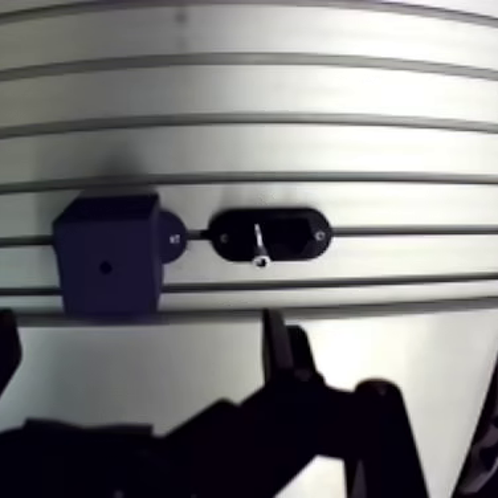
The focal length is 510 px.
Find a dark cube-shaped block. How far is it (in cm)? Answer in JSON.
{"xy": [107, 225], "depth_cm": 36.2}
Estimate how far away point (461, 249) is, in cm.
45.7
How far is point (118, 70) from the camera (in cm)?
38.3
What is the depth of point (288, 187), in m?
0.427
